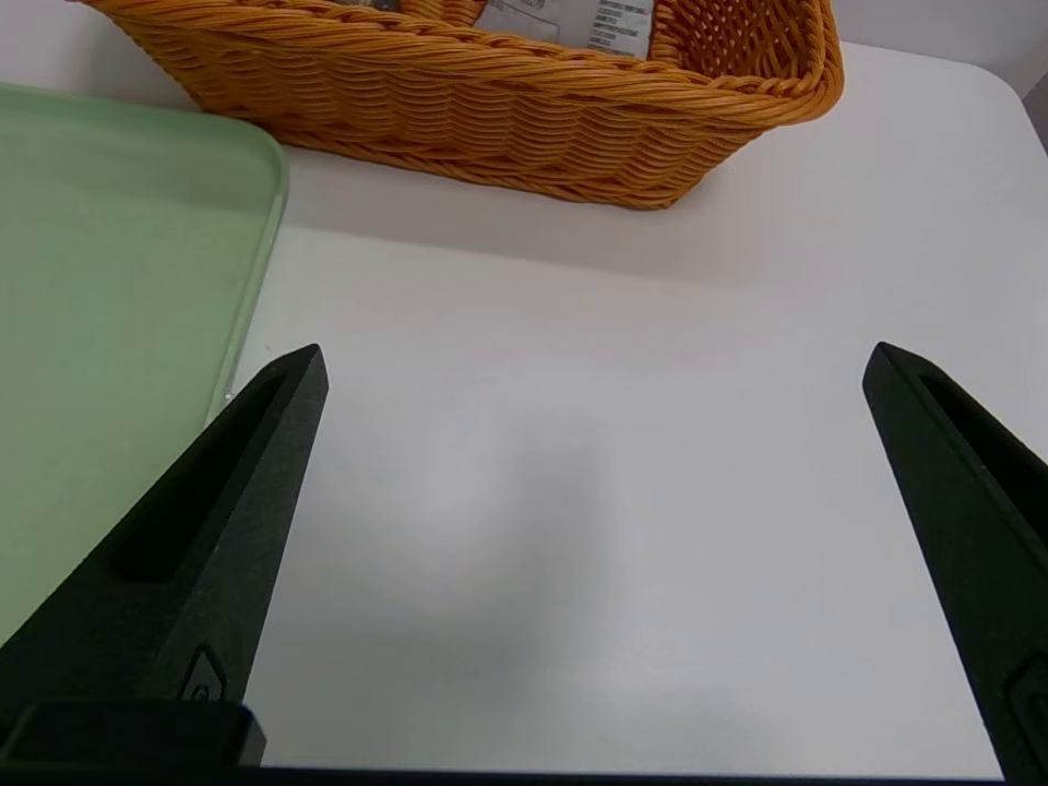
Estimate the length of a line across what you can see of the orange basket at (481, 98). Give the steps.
Physical size ≈ 25.8 cm
Opposite edges: (200, 104), (834, 104)
Size in pixels = 834 − 200 = 634 px
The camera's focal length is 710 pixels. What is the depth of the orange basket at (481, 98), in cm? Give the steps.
Depth = focal length × physical size / size in pixels = 710 × 25.8 / 634 = 28.9 cm
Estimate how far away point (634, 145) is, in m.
0.288
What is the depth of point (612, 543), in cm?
24.6
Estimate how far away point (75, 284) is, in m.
0.268
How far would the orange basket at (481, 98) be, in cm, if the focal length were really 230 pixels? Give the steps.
Depth = focal length × physical size / size in pixels = 230 × 25.8 / 634 = 9.4 cm
